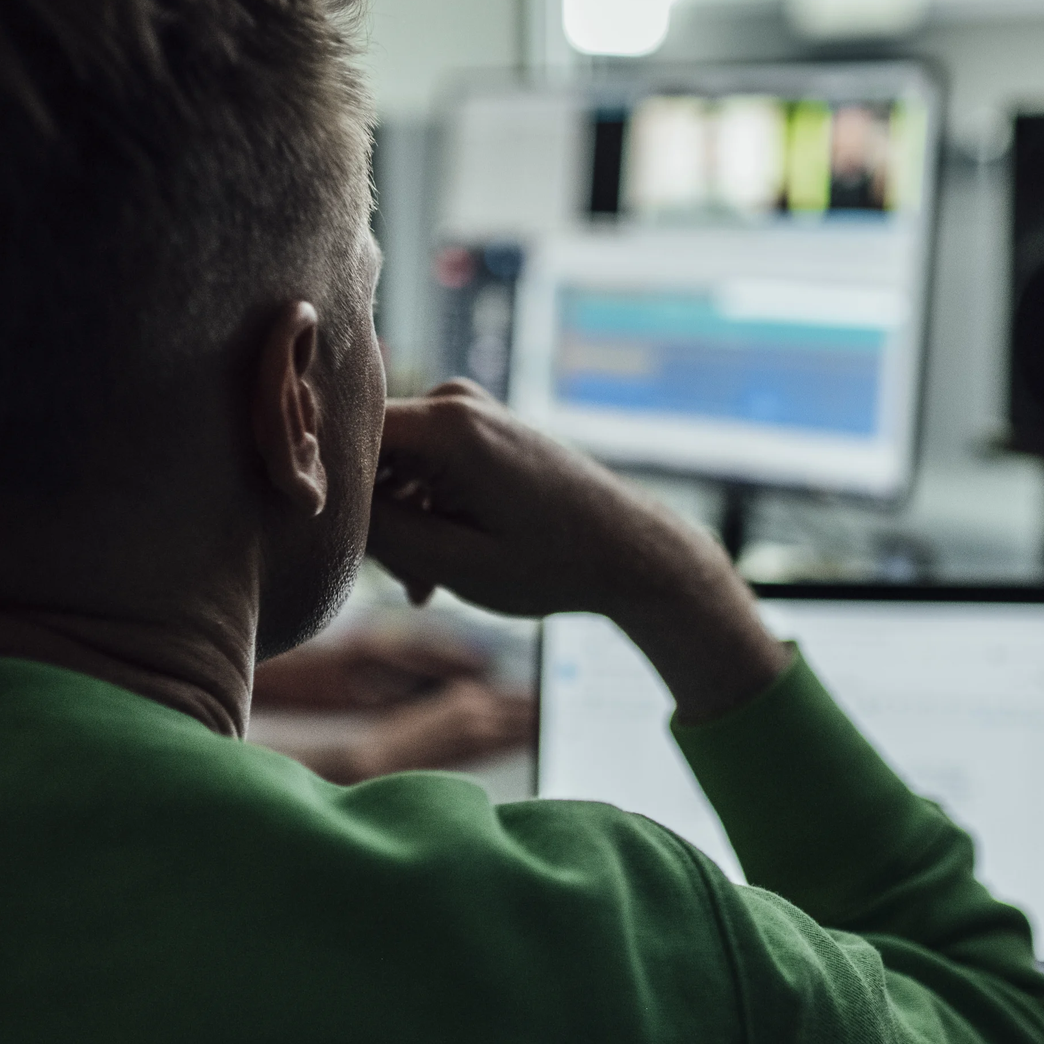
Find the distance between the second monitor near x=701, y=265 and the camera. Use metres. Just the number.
2.362
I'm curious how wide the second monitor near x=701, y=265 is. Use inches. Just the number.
19.5
